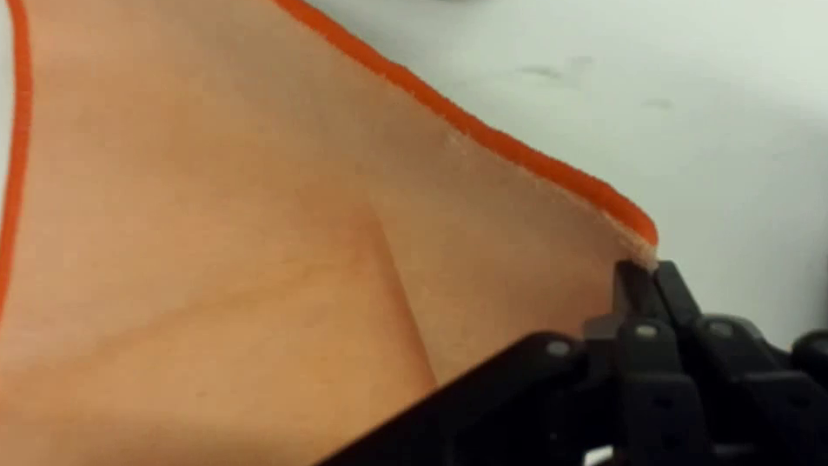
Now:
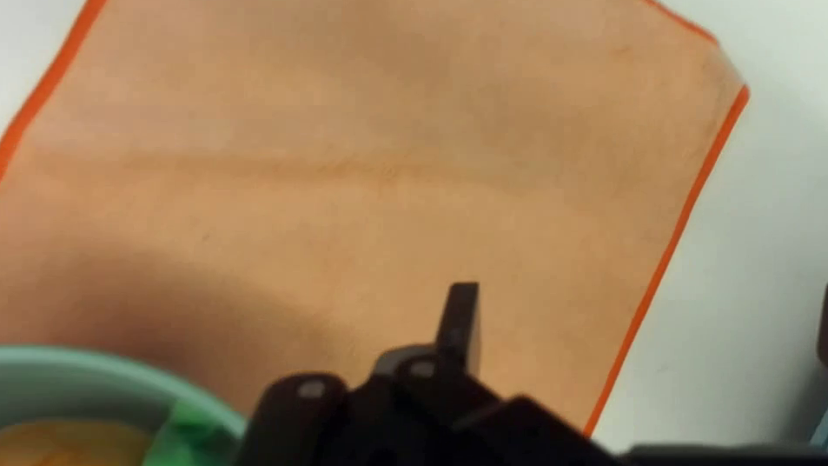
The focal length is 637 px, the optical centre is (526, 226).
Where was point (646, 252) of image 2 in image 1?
hidden
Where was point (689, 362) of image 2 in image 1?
hidden
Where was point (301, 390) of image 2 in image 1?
on the gripper
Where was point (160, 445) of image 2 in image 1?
out of view
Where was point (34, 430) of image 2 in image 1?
out of view
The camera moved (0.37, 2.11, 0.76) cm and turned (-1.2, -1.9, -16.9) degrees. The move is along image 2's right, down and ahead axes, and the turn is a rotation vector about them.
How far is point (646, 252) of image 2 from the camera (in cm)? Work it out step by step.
Match in image 1: hidden, so can't triangulate
Estimated depth ≈ 32.7 cm
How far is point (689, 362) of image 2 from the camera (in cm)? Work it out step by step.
Match in image 1: hidden, so can't triangulate
Estimated depth ≈ 34.0 cm
